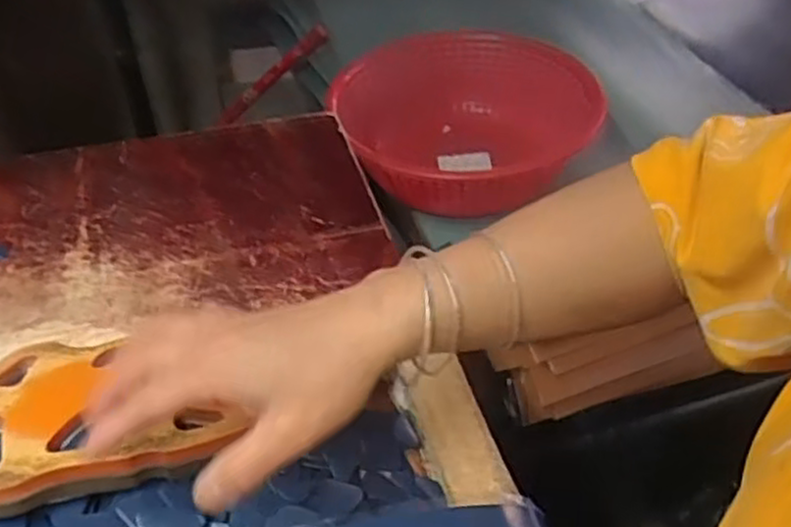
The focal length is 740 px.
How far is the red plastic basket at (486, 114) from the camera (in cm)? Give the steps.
Edge pixels: (329, 109), (608, 109)
Actual span ≈ 37.8 cm
Apparent span = 608 - 329 = 279 px
Depth = focal length × actual span / apparent span = 740 × 37.8 / 279 = 100.3 cm
